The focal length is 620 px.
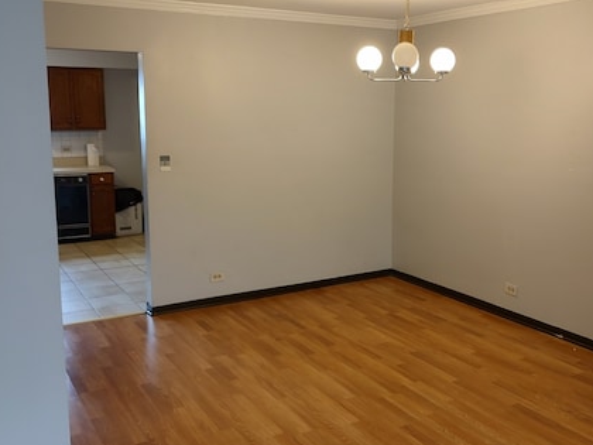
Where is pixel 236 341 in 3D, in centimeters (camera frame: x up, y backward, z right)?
(-92, -487, -46)

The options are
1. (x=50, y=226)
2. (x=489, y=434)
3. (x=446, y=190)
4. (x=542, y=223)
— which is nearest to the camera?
(x=50, y=226)

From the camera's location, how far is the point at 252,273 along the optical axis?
5880 mm

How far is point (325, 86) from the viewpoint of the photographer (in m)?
5.93

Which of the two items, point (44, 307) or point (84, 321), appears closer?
point (44, 307)

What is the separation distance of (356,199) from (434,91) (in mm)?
1326

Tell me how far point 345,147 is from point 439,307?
70.8 inches

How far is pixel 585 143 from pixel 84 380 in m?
3.85

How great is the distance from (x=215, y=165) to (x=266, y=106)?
72 cm

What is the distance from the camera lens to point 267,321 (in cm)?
532

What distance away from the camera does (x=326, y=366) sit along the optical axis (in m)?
4.36

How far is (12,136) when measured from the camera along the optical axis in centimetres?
269

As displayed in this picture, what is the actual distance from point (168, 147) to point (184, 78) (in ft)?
1.95

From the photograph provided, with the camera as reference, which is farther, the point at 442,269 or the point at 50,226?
the point at 442,269

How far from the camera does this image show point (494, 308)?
5.34m

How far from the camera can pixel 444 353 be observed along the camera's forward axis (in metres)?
4.53

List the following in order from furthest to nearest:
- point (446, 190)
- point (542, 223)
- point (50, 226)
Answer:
point (446, 190) > point (542, 223) > point (50, 226)

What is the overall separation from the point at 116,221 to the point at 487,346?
18.7 feet

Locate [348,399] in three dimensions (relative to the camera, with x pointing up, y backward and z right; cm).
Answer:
(-110, -387, 32)

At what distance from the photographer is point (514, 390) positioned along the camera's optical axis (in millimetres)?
3905

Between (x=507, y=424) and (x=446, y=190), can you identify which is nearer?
(x=507, y=424)

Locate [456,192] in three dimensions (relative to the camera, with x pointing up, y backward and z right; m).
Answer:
(0.27, -5.59, 1.46)

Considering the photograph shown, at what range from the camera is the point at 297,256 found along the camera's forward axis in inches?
240
